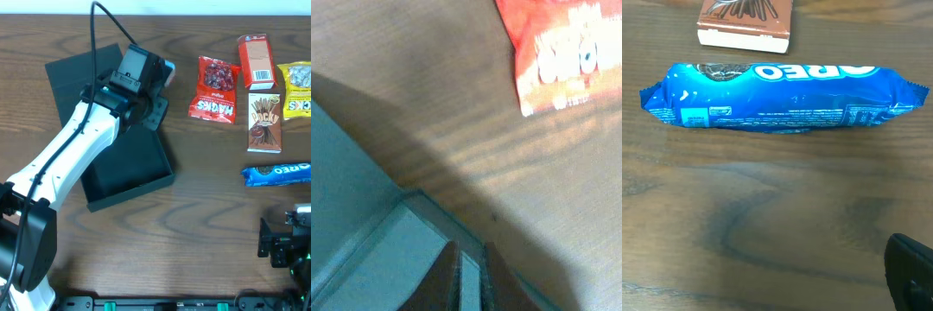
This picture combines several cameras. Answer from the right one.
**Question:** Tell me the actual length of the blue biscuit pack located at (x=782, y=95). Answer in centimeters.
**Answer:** 17.5

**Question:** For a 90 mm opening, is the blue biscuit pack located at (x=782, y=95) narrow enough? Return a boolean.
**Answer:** True

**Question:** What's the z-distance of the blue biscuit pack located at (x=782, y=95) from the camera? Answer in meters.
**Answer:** 0.175

